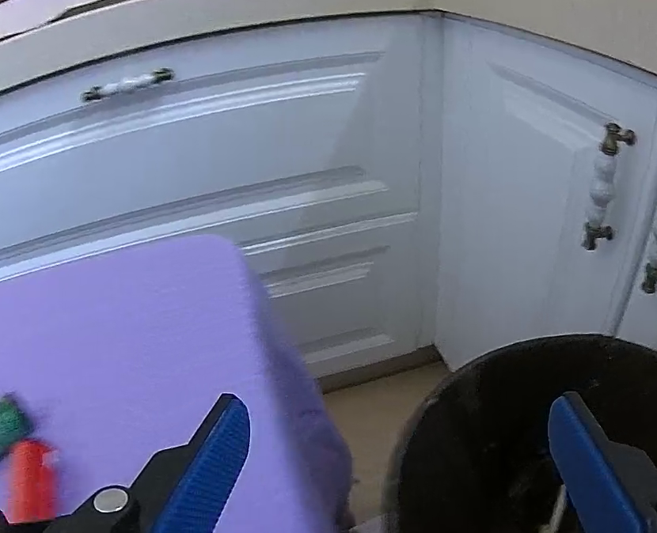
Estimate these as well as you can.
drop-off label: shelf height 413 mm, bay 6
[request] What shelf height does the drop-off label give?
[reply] The label gives a shelf height of 413 mm.
[request] Camera-to-purple table at pixel (122, 336) range? I need it in centimetres. Just the number.
[reply] 27.0
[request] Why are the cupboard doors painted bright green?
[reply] They're actually white.
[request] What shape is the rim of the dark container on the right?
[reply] Its rim is round.
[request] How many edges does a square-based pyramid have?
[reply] Eight edges.
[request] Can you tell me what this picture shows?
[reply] It shows a purple-covered surface with a red and a green item on it, next to a black bin, with white cabinets behind and blue-padded gripper fingers in front.
[request] Next, the distance between the red tube at pixel (30, 478) and the black bin at pixel (598, 347). I need it in centimetres. Just the number.
[reply] 36.2
